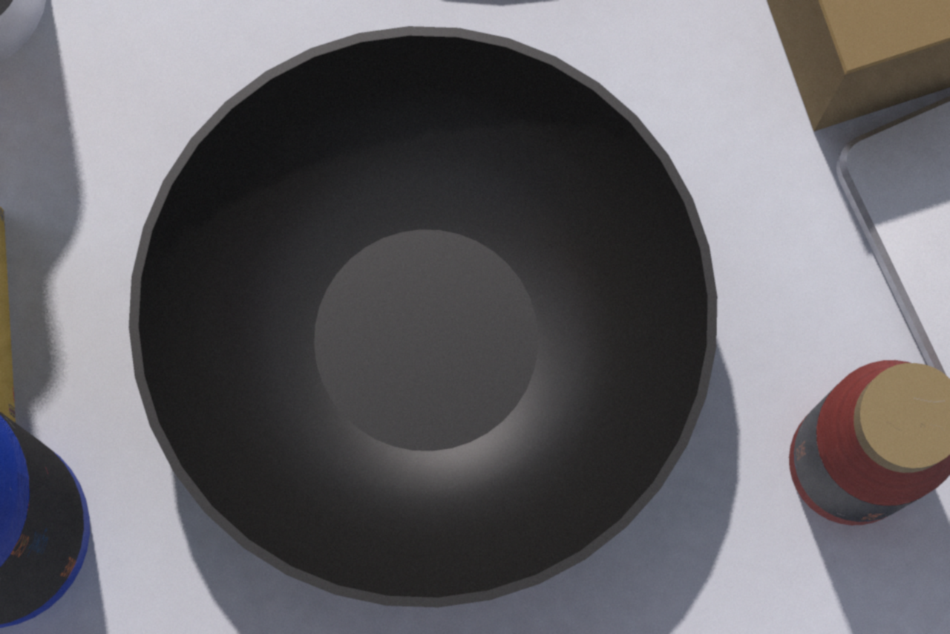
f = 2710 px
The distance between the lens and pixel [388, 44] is eighty-five centimetres.
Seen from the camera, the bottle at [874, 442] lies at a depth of seventy-seven centimetres.
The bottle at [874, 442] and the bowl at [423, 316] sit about eighteen centimetres from each other.
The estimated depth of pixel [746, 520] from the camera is eighty-eight centimetres.
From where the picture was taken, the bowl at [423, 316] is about eighty-nine centimetres away.
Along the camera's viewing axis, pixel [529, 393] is eighty-nine centimetres out.
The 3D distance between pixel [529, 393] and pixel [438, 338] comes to three centimetres.
